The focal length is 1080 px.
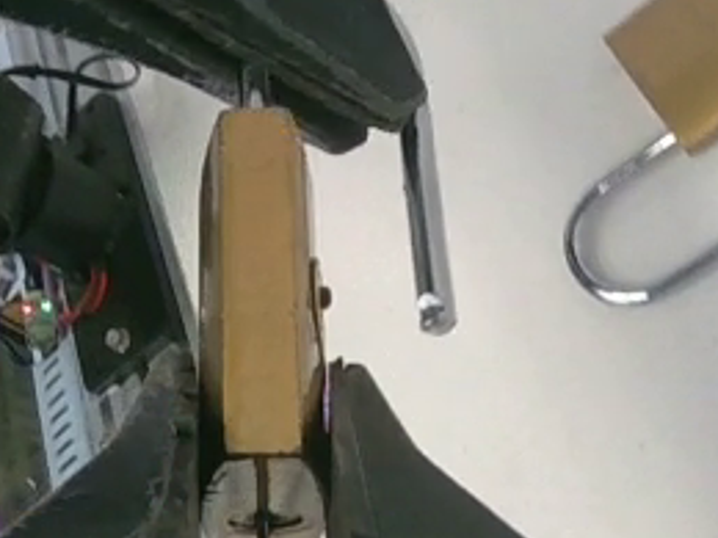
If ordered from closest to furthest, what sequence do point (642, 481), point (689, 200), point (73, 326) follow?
point (642, 481) → point (689, 200) → point (73, 326)

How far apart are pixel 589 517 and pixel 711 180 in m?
0.133

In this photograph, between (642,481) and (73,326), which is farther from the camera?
(73,326)

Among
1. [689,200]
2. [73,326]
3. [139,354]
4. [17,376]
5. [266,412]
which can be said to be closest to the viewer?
[266,412]

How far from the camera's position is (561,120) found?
1.508 feet

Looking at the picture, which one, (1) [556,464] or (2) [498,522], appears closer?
(2) [498,522]

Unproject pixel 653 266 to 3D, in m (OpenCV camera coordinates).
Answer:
(0.110, -0.001, 0.413)

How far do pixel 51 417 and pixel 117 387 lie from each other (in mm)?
56

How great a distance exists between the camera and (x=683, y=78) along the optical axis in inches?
16.35

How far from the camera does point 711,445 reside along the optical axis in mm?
377

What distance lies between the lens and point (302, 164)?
13.2cm

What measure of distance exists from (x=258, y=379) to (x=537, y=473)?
30.8cm

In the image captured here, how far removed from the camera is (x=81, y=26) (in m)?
0.186

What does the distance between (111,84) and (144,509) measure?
59.8 centimetres

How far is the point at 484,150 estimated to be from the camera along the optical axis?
18.90 inches

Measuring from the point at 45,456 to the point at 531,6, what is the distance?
1.174 feet

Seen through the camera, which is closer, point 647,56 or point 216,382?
point 216,382

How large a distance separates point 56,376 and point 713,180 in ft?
1.248

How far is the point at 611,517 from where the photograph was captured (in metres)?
0.389

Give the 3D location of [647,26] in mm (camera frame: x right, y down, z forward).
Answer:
(114, -96, 432)

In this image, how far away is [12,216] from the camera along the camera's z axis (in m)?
0.543

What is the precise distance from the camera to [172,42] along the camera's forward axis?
19.2cm

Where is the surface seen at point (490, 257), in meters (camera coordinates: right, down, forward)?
(0.054, -0.005, 0.458)
